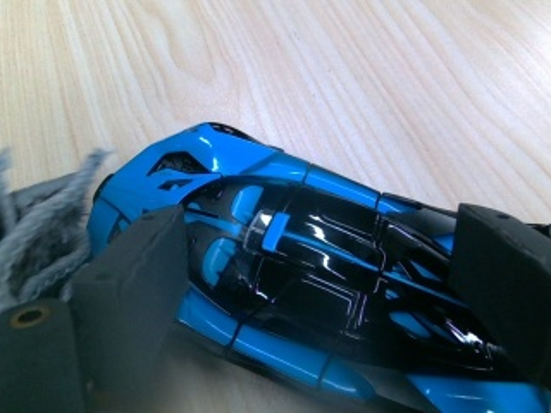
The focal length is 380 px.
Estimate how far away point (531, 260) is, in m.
0.066
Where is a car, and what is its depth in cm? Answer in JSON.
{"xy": [322, 302], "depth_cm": 8.7}
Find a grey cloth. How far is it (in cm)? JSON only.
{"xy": [2, 238], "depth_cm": 10.6}
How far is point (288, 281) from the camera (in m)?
0.088
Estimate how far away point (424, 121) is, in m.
0.166
